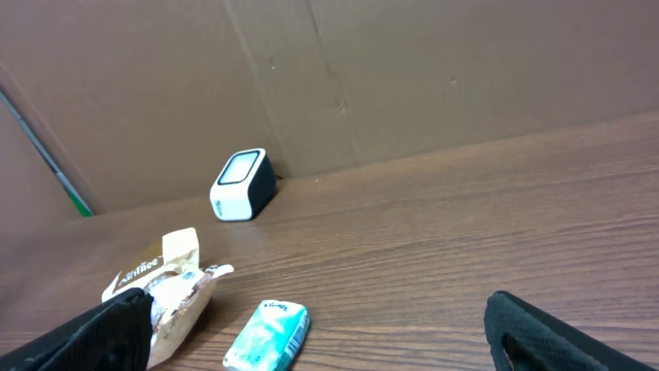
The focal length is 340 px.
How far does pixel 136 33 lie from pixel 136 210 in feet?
1.411

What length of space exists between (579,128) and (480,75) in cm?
17.3

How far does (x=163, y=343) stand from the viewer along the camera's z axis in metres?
0.334

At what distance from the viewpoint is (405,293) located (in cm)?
33.6

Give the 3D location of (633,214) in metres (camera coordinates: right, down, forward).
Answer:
(0.309, 0.031, 0.332)

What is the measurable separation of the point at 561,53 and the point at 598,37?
0.045 metres

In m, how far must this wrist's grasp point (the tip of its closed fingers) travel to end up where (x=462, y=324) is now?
0.240

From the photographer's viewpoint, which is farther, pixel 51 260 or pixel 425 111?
pixel 51 260

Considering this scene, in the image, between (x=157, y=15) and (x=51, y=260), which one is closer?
(x=157, y=15)

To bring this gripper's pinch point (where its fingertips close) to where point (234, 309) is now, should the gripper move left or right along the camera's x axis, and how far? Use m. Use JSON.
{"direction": "left", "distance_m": 0.109}

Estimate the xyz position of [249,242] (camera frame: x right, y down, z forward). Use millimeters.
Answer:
(-121, 92, 525)

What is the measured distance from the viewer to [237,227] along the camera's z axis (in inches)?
23.09

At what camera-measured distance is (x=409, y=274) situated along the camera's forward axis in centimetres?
35.7

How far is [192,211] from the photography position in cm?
71.7

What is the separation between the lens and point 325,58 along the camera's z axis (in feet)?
1.889

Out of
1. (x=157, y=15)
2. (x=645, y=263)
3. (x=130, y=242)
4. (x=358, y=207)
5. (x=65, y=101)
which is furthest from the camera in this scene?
(x=65, y=101)

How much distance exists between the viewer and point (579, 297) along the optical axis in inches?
10.76

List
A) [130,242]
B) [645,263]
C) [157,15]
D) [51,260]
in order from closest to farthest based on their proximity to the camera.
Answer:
[645,263]
[157,15]
[130,242]
[51,260]

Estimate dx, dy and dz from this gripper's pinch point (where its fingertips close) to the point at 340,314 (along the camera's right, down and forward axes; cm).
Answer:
(1.4, 9.7, 24.2)

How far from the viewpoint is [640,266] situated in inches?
11.04

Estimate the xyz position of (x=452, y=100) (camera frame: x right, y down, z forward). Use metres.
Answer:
(0.211, -0.140, 0.557)

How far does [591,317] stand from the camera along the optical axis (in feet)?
0.839

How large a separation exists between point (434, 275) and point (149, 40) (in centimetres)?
66.8

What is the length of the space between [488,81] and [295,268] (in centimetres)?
41.6

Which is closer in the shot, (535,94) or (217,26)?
(535,94)

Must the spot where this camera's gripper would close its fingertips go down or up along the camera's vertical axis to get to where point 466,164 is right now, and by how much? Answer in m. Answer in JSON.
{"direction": "up", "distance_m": 0.066}

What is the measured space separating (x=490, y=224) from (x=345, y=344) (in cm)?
21.6
